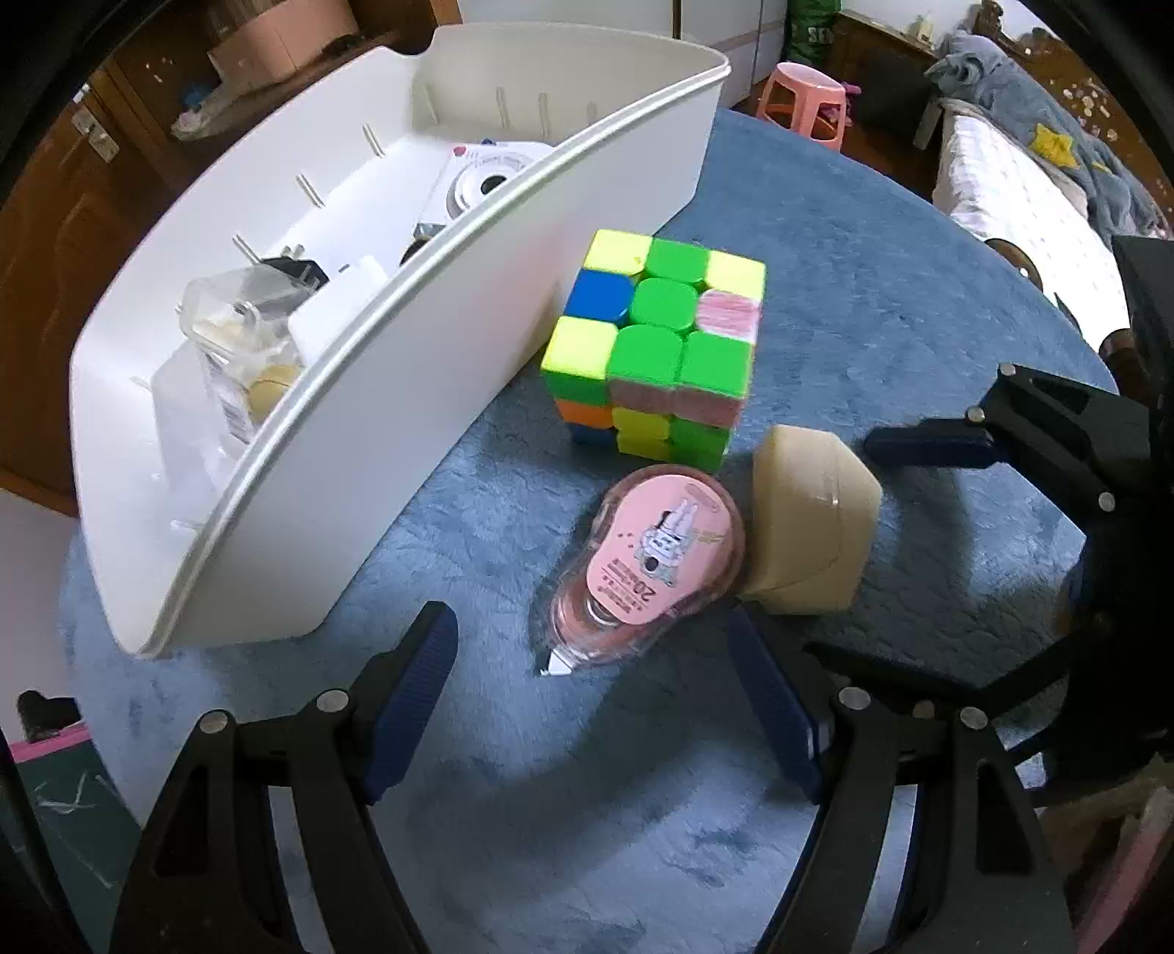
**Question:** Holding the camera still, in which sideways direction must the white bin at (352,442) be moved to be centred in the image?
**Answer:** right

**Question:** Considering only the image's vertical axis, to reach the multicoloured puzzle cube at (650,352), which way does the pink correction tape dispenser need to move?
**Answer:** up

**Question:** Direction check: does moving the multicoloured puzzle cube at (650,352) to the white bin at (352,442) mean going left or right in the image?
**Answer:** left

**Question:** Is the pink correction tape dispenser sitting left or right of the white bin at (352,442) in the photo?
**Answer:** right

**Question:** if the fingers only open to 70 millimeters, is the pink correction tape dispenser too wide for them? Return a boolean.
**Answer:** false

